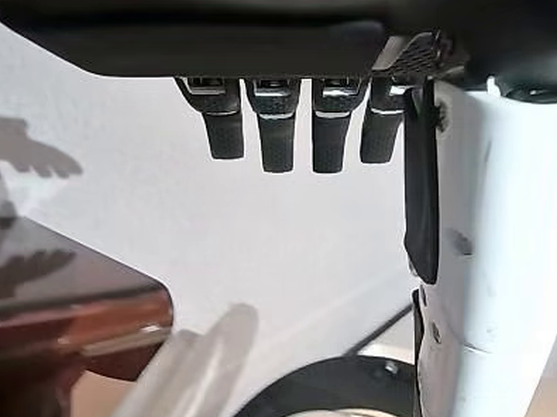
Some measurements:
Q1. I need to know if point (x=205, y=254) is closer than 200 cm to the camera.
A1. yes

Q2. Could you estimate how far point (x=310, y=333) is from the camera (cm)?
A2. 109.0 cm

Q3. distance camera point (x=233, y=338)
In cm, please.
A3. 92.2 cm

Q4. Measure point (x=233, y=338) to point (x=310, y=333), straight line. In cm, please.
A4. 24.1 cm

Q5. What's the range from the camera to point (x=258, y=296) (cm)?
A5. 96.9 cm

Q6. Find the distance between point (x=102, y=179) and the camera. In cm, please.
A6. 73.3 cm

